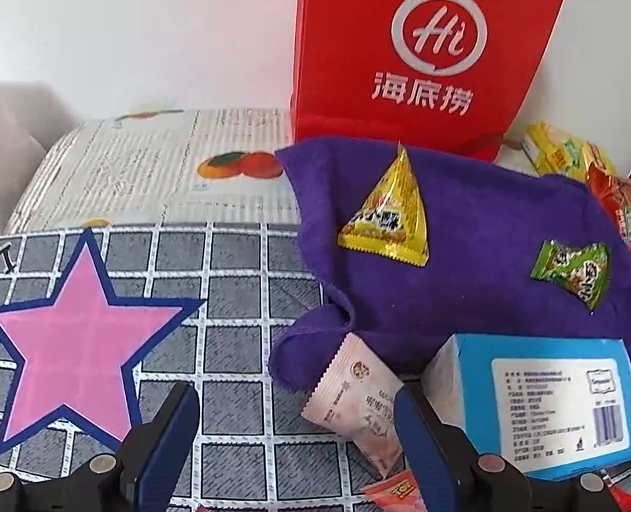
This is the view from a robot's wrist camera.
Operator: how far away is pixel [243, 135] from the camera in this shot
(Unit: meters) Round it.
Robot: 0.38 m.
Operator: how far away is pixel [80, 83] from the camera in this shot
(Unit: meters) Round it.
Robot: 0.35 m.
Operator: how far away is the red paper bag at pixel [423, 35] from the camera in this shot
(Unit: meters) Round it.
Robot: 0.26 m.
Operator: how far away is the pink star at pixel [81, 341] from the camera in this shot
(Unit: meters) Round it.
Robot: 0.21 m.
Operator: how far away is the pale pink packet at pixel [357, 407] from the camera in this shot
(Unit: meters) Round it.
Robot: 0.18 m.
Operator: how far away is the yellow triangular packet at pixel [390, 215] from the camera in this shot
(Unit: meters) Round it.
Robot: 0.27 m.
